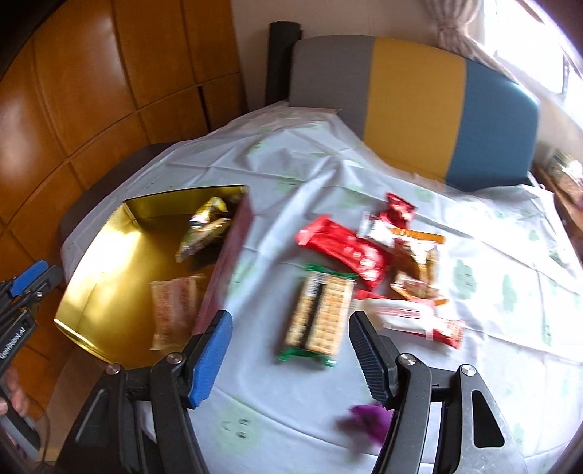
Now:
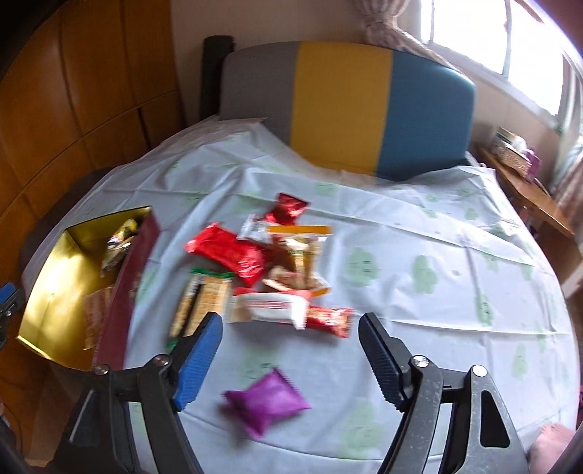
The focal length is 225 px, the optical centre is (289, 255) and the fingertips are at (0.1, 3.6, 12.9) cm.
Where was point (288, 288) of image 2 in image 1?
[413, 296]
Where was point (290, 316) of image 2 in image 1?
[422, 326]
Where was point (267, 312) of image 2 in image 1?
[400, 320]
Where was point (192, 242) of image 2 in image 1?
[304, 233]
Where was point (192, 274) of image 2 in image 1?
[307, 270]
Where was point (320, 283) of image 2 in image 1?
[439, 293]
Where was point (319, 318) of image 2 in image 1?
[441, 329]
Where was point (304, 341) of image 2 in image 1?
[421, 351]
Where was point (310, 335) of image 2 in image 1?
[427, 345]
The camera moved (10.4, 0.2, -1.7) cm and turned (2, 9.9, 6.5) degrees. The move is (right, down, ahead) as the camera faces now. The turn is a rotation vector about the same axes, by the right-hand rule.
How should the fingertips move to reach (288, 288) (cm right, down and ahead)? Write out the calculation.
Same point in image 1: (413, 296)
Lens distortion: too large to triangulate
Depth ≈ 25.8 cm
Right of the camera = (x - centre x) · depth / focal length = (288 - 289) · 25.8 / 225 = -0.1 cm
Down from the camera = (y - centre y) · depth / focal length = (288 - 255) · 25.8 / 225 = 3.8 cm
Offset = (right, down, depth) - fingertips = (-0.1, 3.8, 25.8) - (0.1, 3.6, 12.9) = (-0.2, 0.2, 12.9) cm
Between the fingers? no
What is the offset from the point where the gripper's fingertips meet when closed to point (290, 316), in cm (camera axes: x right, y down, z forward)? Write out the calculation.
Same point in image 1: (422, 326)
Lens distortion: too large to triangulate
Depth ≈ 21.8 cm
Right of the camera ≈ 0.1 cm
Down from the camera ≈ 6.1 cm
Offset = (right, down, depth) - fingertips = (0.1, 6.1, 21.8) - (0.1, 3.6, 12.9) = (0.0, 2.5, 8.9) cm
Between the fingers? no
